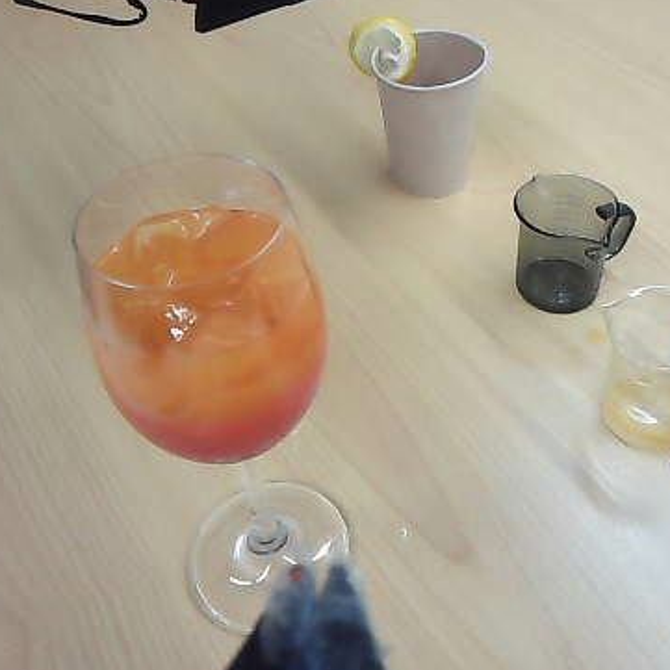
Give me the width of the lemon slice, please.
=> I'd put it at 4.3 cm.
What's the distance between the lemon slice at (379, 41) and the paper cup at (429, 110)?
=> Somewhere around 6.4 cm.
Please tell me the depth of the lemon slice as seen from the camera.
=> I'd estimate 54.8 cm.
